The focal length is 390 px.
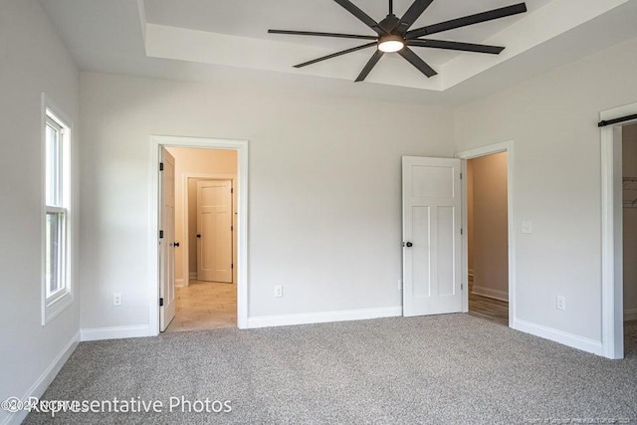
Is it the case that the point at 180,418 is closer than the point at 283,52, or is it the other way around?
the point at 180,418

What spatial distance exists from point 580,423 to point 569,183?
2099mm

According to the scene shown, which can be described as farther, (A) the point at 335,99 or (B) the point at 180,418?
(A) the point at 335,99

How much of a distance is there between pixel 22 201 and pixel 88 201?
1430 mm

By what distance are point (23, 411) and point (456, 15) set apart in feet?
13.2

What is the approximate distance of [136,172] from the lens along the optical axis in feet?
12.2

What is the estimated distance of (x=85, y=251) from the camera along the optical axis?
357 cm

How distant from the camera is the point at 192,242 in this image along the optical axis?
7.50 metres

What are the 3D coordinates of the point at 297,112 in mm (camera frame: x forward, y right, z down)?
(4230, -235, -1092)

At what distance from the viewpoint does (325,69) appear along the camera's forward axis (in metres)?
3.75

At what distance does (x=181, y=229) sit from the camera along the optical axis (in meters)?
6.74

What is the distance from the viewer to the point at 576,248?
11.1 ft

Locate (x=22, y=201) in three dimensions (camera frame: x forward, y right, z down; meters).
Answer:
(2.22, -1.70, -0.06)

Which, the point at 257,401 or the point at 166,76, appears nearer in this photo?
the point at 257,401

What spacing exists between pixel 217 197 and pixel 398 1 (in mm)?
5100

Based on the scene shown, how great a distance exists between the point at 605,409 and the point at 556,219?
69.6 inches

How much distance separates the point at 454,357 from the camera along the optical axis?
3117 mm

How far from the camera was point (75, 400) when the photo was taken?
7.86 feet

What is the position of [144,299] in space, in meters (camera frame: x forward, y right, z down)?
(3.72, -1.67, 0.83)

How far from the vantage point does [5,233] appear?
200 cm

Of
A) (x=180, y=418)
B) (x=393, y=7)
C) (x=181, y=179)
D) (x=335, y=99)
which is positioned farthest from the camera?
(x=181, y=179)

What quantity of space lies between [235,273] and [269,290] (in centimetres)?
300

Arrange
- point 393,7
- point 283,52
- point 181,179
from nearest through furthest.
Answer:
1. point 393,7
2. point 283,52
3. point 181,179
